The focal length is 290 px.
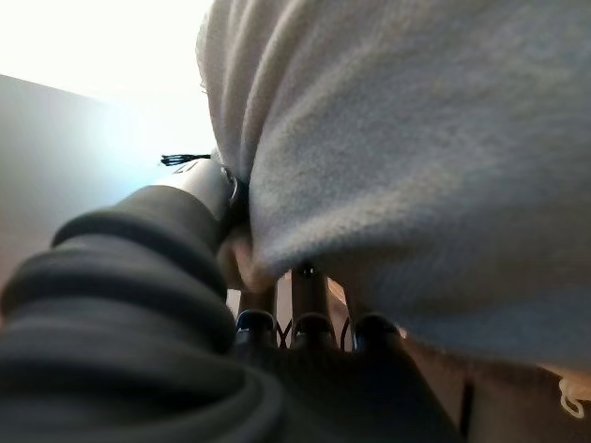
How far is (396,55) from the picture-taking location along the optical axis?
6.2 centimetres

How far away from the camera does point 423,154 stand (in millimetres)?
64

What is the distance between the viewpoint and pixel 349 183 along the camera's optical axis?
2.85 inches

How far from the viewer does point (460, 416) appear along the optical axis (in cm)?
83.0

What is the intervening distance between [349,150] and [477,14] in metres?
0.033

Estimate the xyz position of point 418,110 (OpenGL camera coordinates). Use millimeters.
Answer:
(26, 24, -64)

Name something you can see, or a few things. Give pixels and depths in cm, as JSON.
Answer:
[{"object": "cushion", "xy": [417, 165], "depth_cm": 6.4}]

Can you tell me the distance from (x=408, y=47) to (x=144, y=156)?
847mm

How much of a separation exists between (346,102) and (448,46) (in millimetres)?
22

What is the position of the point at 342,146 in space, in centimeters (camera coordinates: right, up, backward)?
(1.2, 1.8, -7.2)

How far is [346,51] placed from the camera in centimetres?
6.7

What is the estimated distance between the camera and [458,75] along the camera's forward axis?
0.059 meters

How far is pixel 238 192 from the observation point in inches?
3.93

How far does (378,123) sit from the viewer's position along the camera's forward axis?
6.8 centimetres
